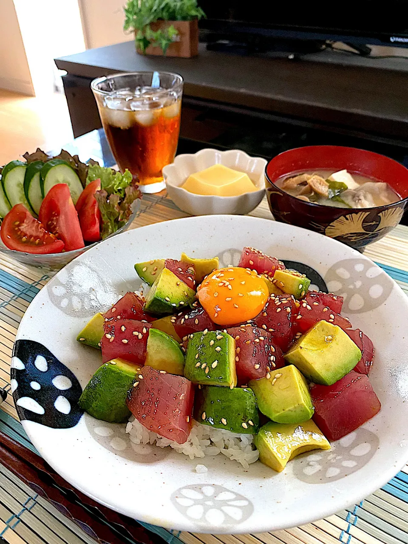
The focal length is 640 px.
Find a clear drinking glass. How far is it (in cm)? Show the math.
Pixel: (141, 122)
Opposite edges: (133, 73), (153, 191)
Apparent size = sqrt((153 - 133)**2 + (191 - 73)**2) = 120 px
True size ~ 9.7 cm
Depth = focal length * true size / apparent size = 640 * 9.7 / 120 = 51.7 cm
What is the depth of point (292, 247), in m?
0.414
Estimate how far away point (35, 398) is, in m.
0.328
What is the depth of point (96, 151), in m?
0.594
